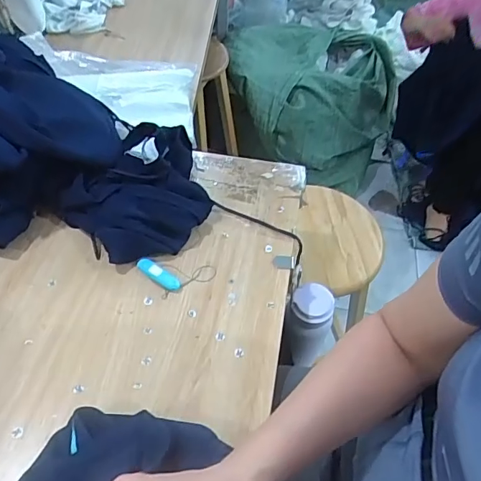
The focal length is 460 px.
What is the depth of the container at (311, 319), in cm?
75.9
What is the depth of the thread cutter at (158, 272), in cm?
62.3
